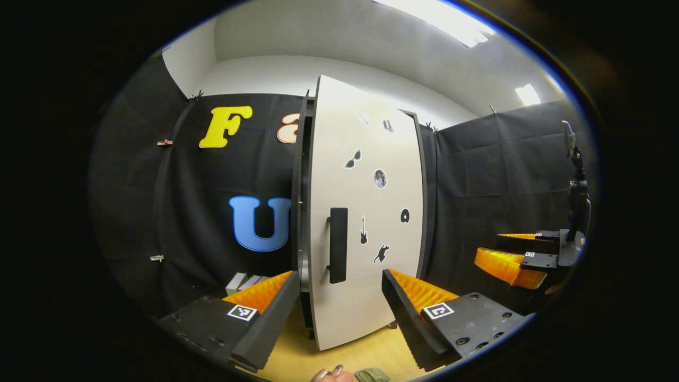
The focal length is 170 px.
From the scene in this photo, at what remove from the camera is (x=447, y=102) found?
1448 mm

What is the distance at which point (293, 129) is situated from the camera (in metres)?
0.876

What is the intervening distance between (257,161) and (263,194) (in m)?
0.198

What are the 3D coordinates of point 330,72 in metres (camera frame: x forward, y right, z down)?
(1.057, -0.054, -1.118)

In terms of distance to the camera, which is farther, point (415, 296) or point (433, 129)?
point (433, 129)

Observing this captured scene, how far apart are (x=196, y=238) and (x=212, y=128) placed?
0.688m

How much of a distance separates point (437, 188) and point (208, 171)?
149.6 cm

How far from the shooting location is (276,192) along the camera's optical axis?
812mm

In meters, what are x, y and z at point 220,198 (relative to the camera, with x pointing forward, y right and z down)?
(0.706, -0.581, 0.029)

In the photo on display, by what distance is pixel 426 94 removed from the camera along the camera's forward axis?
4.372 feet

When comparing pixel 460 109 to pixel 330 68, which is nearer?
pixel 330 68

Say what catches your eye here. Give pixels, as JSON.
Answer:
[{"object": "cabinet door", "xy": [366, 213]}, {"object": "table", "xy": [297, 360]}]

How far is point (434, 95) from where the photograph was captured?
54.38 inches

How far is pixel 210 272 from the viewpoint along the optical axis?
0.628 meters

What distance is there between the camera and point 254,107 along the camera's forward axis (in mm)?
804

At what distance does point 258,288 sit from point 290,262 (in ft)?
2.633

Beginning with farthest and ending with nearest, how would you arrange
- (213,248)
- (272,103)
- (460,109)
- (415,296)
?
(460,109) → (272,103) → (213,248) → (415,296)

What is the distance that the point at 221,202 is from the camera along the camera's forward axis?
2.313 ft
